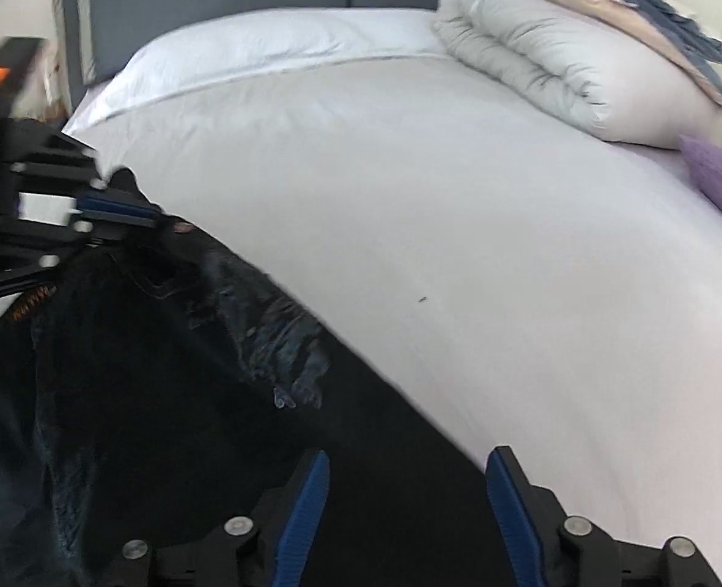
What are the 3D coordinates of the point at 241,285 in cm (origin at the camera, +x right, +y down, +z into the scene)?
(-8.3, -0.7, 25.3)

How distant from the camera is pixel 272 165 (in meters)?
0.438

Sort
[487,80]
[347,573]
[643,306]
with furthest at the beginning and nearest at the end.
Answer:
1. [487,80]
2. [643,306]
3. [347,573]

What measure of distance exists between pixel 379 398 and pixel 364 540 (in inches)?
3.11

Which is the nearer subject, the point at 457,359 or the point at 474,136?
the point at 457,359

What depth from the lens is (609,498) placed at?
17.2cm

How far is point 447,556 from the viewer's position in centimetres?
14.5

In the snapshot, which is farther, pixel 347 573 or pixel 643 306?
pixel 643 306

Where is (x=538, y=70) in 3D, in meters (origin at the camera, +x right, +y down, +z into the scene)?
(0.369, -0.523, 0.672)

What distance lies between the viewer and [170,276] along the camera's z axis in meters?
0.245

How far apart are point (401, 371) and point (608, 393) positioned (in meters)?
0.156

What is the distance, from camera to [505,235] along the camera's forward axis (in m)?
0.344

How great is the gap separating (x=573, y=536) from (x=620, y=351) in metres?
0.257

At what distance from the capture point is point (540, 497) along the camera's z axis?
0.072 metres

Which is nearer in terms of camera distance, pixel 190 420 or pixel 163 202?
pixel 190 420

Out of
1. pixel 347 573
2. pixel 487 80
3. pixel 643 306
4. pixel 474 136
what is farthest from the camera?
pixel 487 80

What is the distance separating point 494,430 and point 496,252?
0.173 metres

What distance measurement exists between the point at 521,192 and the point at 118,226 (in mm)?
401

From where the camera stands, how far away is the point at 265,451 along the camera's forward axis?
0.595 ft

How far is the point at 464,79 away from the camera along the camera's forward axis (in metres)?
0.776

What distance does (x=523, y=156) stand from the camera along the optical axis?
47.7 cm

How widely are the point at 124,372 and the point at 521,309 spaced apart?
29.2 cm

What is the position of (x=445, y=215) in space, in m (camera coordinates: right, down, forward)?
(0.082, -0.079, 0.364)
